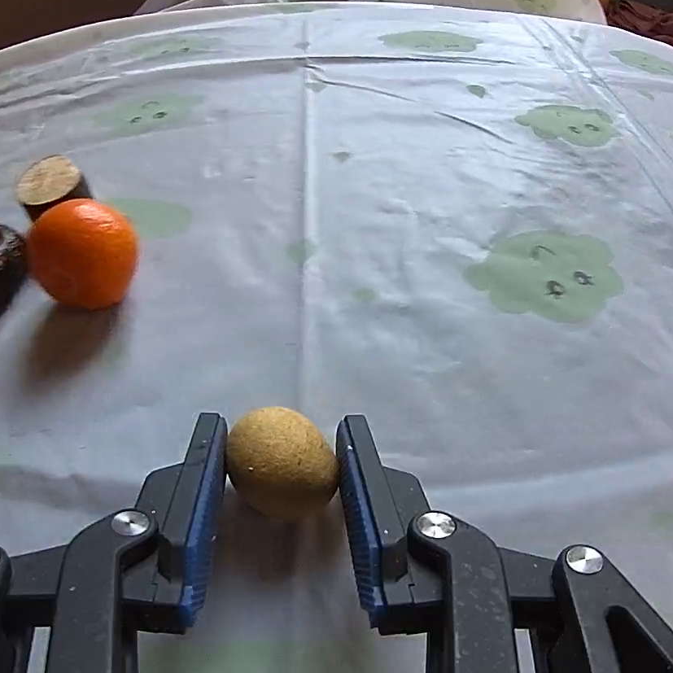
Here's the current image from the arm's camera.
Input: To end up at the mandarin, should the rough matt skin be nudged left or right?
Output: left
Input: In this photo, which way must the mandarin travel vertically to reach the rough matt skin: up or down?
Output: down
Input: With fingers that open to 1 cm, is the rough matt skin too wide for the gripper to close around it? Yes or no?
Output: yes
